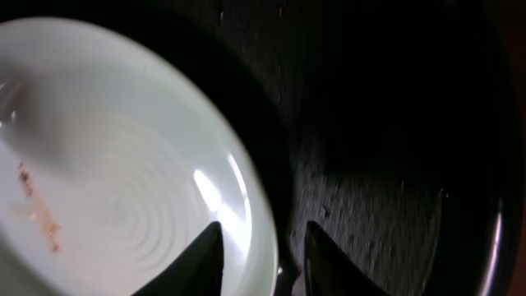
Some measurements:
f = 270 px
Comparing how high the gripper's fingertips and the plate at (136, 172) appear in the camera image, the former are lower.
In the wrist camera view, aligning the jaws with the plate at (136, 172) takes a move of 6.1 cm to the left and 0.5 cm up.
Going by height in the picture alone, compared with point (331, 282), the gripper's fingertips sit higher.
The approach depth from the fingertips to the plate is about 4.1 cm.
